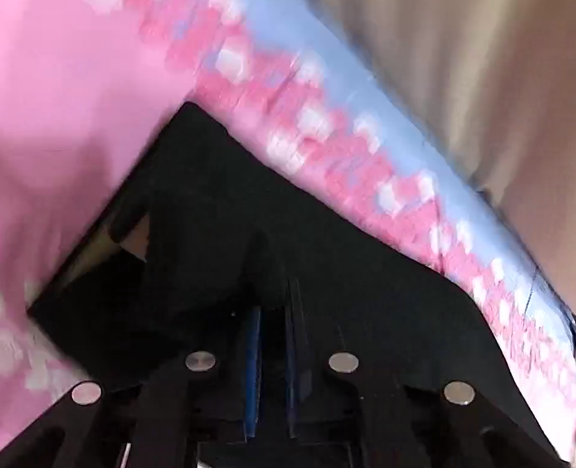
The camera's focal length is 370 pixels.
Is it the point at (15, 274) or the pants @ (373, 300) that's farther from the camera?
the pants @ (373, 300)
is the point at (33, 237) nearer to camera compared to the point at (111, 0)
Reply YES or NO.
YES
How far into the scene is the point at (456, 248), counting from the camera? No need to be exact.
roughly 39 cm
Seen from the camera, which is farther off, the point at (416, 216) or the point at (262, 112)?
the point at (416, 216)
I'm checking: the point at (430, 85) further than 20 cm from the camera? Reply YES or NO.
YES
